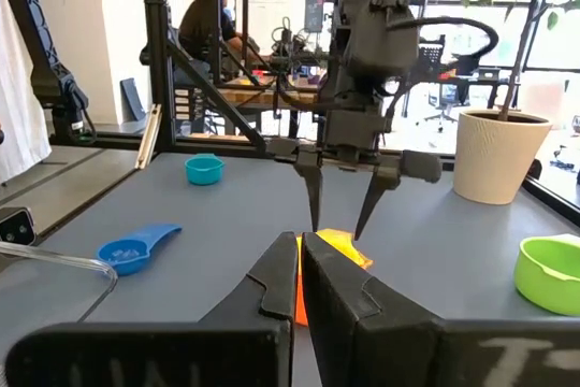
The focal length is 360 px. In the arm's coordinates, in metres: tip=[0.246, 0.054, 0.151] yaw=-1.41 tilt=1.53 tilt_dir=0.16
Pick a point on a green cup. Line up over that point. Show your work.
Green cup: pixel (564, 278)
Spot straight below the gripper: below the picture
Offset right in the picture ≈ 0.263 m
Offset up in the picture ≈ 0.176 m
Picture right, in the arm's axes = (cos(yaw), sin(yaw)) = (cos(-1.41), sin(-1.41)) = (0.160, -0.987)
Picture up, in the arm's axes = (-sin(yaw), cos(yaw)) = (0.987, 0.160)
Move = offset right · picture right + offset up · picture up = 0.263 · (0.160, -0.987) + 0.176 · (0.987, 0.160) = (0.216, -0.231) m
New position = tip + move = (0.246, 0.054) + (0.216, -0.231) = (0.462, -0.177) m
Length of the move = √(0.216² + (-0.231)²) = 0.316 m
Lined up already (within 0.02 m)? 0.316 ≥ 0.02, so no
